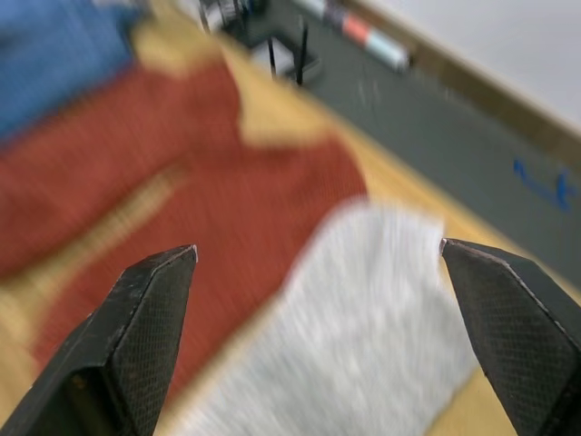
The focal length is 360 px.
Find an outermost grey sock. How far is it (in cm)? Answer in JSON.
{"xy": [361, 353], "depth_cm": 16.0}
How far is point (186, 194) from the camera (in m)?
0.20
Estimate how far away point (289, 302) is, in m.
0.17
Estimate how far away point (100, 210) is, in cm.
18.9
